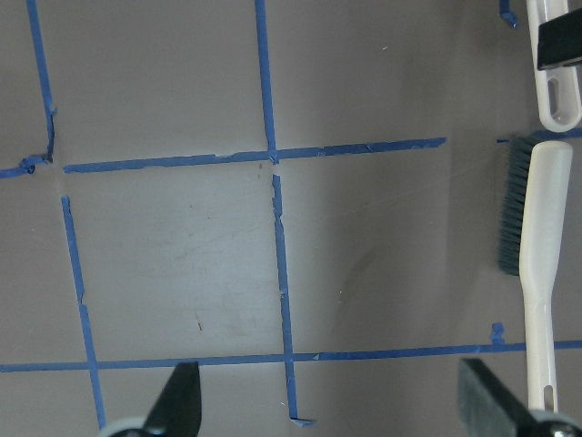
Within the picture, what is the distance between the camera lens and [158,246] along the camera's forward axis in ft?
1.611

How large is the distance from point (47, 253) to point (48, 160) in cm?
10.9

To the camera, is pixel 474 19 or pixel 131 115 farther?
pixel 131 115

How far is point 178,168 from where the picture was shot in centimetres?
47.1

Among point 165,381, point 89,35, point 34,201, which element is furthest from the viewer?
point 165,381

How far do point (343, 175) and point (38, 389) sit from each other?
0.466m

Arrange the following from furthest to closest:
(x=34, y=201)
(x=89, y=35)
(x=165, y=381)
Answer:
1. (x=165, y=381)
2. (x=34, y=201)
3. (x=89, y=35)

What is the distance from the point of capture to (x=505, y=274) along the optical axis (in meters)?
0.482

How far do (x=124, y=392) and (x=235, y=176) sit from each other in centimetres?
30.9

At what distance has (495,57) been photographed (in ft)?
1.425

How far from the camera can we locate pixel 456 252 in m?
0.479

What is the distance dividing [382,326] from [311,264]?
0.368 feet

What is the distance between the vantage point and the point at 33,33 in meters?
0.446

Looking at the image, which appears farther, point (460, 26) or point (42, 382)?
point (42, 382)

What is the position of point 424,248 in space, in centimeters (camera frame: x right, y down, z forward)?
(14.1, 3.4, 48.0)

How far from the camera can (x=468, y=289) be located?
1.597 ft

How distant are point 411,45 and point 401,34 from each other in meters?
0.015

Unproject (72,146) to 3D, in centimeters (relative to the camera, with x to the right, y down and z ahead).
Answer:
(-25.0, -8.1, 47.0)

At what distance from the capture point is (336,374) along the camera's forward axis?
1.690 ft

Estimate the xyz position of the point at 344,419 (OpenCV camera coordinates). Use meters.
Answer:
(0.056, 0.248, 0.527)

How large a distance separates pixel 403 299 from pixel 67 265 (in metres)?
0.395

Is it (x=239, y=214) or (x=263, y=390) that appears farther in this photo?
(x=263, y=390)

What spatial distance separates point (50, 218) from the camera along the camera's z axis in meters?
0.489
